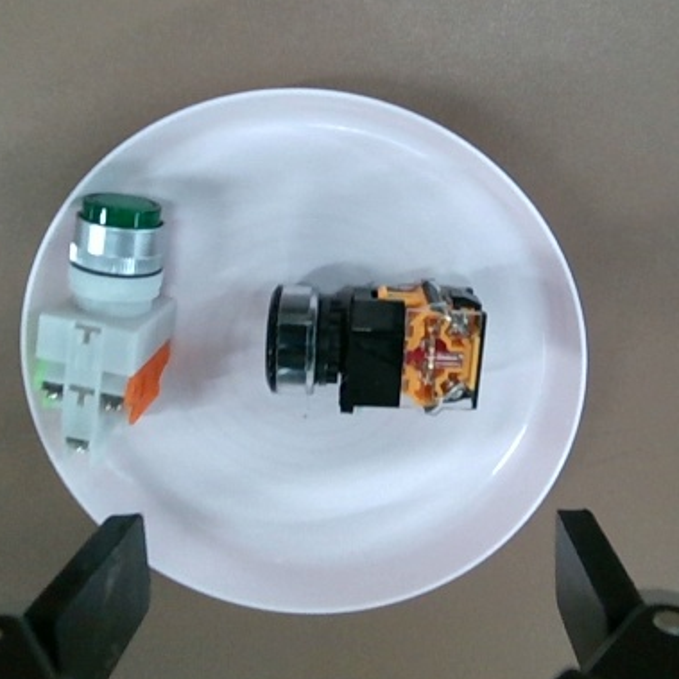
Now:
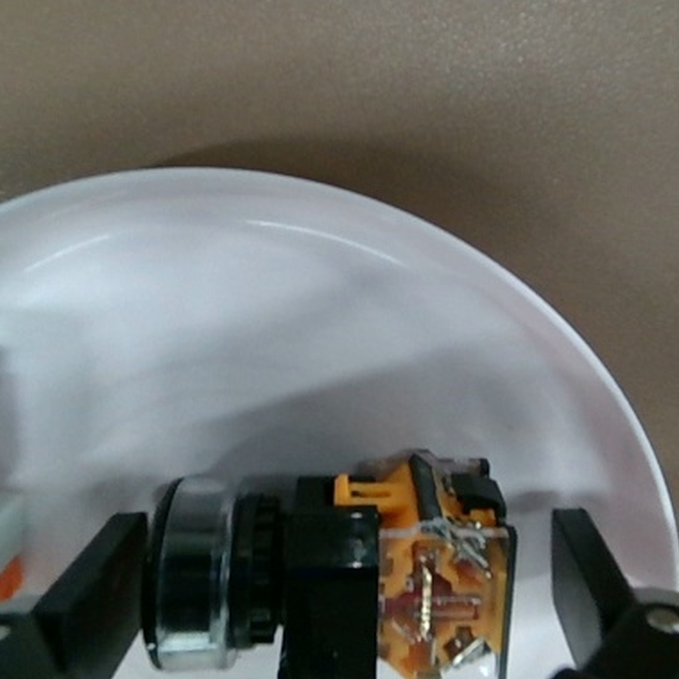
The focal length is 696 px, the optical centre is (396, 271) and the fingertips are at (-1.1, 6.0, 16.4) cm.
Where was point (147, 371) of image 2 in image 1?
[261, 221]
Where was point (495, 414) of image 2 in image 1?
[477, 258]
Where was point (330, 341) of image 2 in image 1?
[379, 205]
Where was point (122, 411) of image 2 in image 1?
[244, 246]
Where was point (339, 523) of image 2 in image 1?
[382, 307]
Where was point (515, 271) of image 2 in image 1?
[500, 166]
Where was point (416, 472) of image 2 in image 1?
[427, 290]
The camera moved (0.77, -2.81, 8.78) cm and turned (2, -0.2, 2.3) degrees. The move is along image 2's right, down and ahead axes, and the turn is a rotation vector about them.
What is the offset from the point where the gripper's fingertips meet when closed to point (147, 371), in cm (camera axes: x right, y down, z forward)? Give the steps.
In image 1: (261, 221)
Lens distortion: small
With the camera's turn undone = (261, 221) rotated by (-2, 0.2, -2.3) degrees = (262, 251)
Shift in y = 251 - 371 = -120 px
Pixels from centre = 251 - 271 = -20 px
Depth = (focal length × move down - pixels from centre × move ahead) / shift = (696 × (-2.81) - (-20) × 8.78) / (-120) = (-1955.76 - (-175.6)) / (-120) = -1780.16 / (-120) = 14.8 cm
Right of the camera = (x - centre x) × depth / focal length = (147 - 396) × 14.8 / 696 = -5.3 cm
Down from the camera = (y - centre y) × depth / focal length = (371 - 271) × 14.8 / 696 = 2.1 cm
From the fingertips = (right, down, depth) - fingertips = (-5.3, 2.1, 14.8) - (-1.1, 6.0, 16.4) = (-4.2, -3.9, -1.6) cm
Would closing now pinch that exact spot? no
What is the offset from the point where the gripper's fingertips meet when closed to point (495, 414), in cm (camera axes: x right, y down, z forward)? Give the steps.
In image 1: (477, 258)
Lens distortion: small
With the camera's turn undone = (477, 258) rotated by (-2, 0.2, -2.3) degrees = (479, 279)
Shift in y = 279 - 414 = -135 px
Pixels from centre = 279 - 271 = 8 px
Depth = (focal length × move down - pixels from centre × move ahead) / shift = (696 × (-2.81) - 8 × 8.78) / (-135) = (-1955.76 - 70.24) / (-135) = -2026 / (-135) = 15.0 cm
Right of the camera = (x - centre x) × depth / focal length = (495 - 396) × 15.0 / 696 = 2.1 cm
Down from the camera = (y - centre y) × depth / focal length = (414 - 271) × 15.0 / 696 = 3.1 cm
From the fingertips = (right, down, depth) - fingertips = (2.1, 3.1, 15.0) - (-1.1, 6.0, 16.4) = (3.2, -2.9, -1.4) cm
Would closing now pinch that exact spot? no
